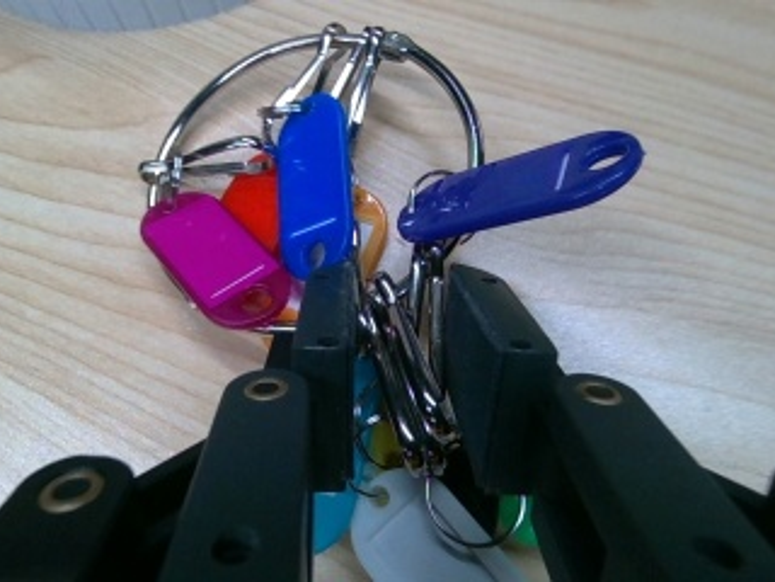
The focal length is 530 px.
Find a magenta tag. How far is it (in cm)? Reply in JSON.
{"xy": [209, 260], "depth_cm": 12.1}
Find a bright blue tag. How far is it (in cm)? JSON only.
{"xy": [313, 183], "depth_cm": 12.4}
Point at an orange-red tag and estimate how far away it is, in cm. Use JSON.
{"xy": [250, 207], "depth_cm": 13.3}
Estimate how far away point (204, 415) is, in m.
0.122
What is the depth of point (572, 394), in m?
0.070
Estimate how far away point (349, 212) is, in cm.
10.9
